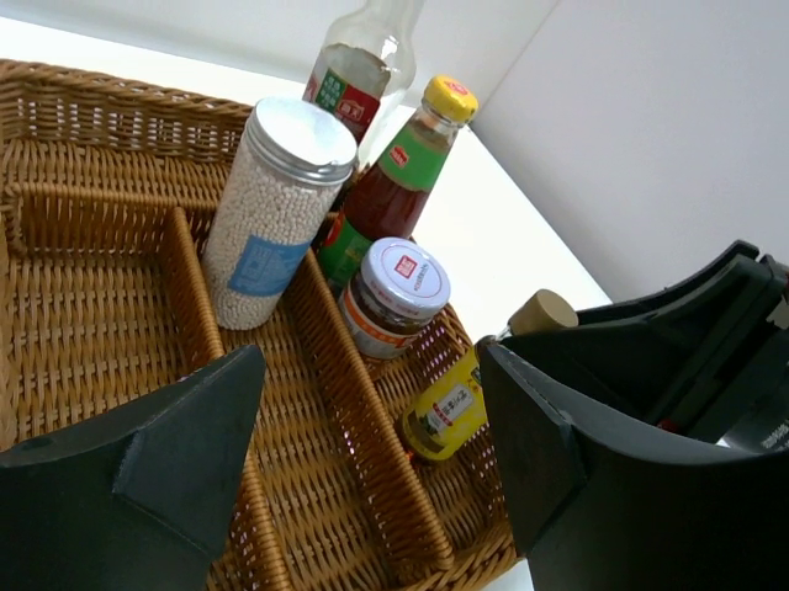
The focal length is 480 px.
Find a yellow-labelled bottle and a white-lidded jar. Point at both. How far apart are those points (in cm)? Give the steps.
Yellow-labelled bottle: pixel (445, 415), depth ≈ 28.5 cm
White-lidded jar: pixel (294, 160), depth ≈ 23.5 cm
Offset across the image ≈ 15.9 cm
Depth offset = 28.5 − 23.5 = 5.0 cm
Straight-line distance = √(offset across the image² + depth offset²) = √(15.9² + 5.0²) = 16.7 cm
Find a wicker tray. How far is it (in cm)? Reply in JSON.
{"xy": [335, 514], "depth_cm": 28.7}
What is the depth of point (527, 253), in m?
0.65
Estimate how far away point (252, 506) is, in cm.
21.7
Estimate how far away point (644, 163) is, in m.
0.70
